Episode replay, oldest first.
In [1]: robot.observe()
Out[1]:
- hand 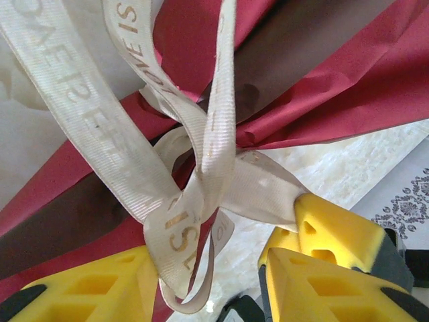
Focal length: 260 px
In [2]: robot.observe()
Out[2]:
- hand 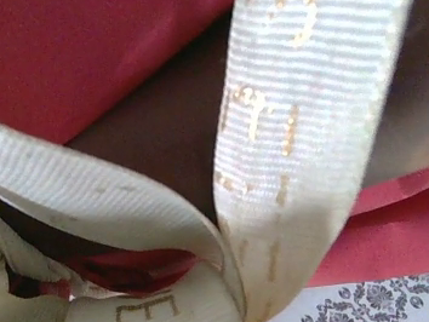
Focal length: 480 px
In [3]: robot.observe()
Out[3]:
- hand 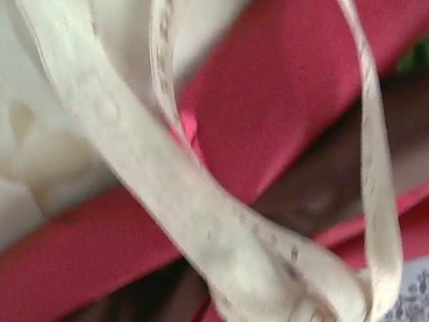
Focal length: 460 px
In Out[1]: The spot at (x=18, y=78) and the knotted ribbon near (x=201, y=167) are 94mm apart.
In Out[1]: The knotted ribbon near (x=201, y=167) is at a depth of 88mm.
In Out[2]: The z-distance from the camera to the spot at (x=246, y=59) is 60mm.
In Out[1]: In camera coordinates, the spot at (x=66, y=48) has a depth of 77mm.
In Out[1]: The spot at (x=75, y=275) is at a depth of 69mm.
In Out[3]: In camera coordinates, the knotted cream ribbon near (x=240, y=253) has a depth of 140mm.
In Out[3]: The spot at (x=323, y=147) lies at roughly 156mm from the camera.
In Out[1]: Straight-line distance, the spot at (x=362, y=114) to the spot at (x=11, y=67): 164mm.
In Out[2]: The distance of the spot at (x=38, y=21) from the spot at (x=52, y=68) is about 7mm.
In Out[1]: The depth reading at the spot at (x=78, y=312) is 60mm.
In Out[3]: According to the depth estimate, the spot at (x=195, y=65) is 167mm from the camera.
